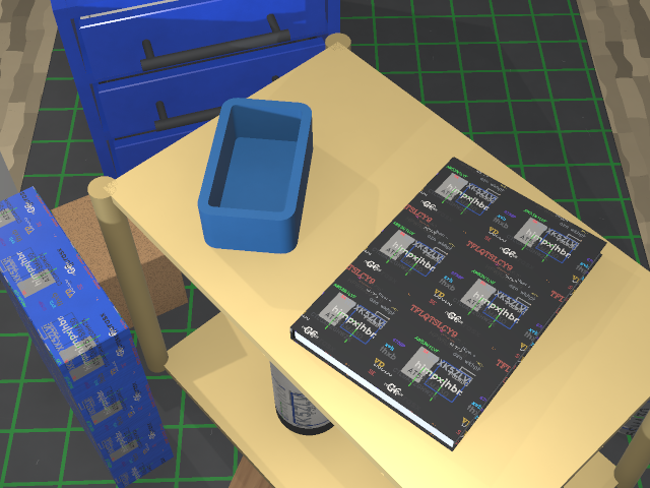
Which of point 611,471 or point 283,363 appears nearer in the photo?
point 283,363

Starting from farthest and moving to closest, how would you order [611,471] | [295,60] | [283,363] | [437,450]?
[295,60] → [611,471] → [283,363] → [437,450]

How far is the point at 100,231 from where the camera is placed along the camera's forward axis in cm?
89.1

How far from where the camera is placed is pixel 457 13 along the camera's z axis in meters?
1.21

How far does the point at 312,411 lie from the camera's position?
811 millimetres

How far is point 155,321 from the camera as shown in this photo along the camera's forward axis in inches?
33.13

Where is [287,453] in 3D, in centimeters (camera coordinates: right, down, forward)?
(-3.3, 18.9, 84.0)

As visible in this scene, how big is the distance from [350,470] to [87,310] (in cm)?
29.1

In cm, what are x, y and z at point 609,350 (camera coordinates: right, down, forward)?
(18.7, 7.0, 60.7)

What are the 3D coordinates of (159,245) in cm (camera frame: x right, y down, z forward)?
(-11.7, 0.1, 66.3)

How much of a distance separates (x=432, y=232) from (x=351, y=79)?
177mm

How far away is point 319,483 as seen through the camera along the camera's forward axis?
82.3cm

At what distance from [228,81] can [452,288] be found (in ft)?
1.39

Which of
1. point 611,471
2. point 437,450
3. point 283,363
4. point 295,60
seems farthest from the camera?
point 295,60

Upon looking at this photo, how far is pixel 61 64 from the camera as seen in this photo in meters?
1.16

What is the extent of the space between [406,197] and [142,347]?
32.0cm

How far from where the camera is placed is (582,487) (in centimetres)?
81.7

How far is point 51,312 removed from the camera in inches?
26.64

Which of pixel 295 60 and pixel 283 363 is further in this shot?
pixel 295 60

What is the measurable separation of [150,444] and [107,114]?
1.094 ft

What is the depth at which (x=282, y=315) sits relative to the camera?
0.63 metres

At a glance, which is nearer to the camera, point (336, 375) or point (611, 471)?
point (336, 375)

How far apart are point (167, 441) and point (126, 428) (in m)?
0.07
